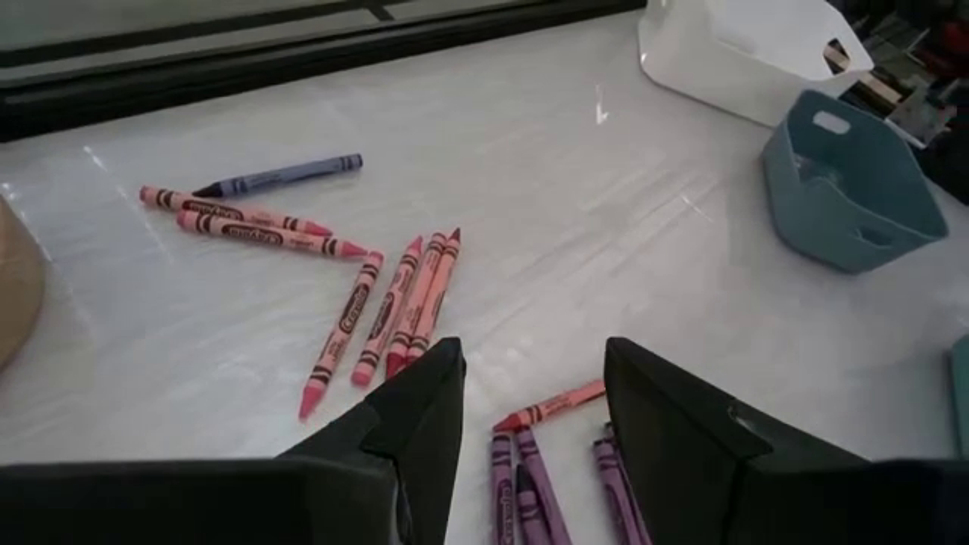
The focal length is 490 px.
Operator: On which side, left or right, of the fingers is the wooden disc located at x=21, y=264?
Robot: To reach the wooden disc located at x=21, y=264, the hand has to go left.
Operator: Hey, is the dark blue-grey crayon located at x=530, y=506 within 8 cm of your fingertips right now? Yes or no?
Robot: No.
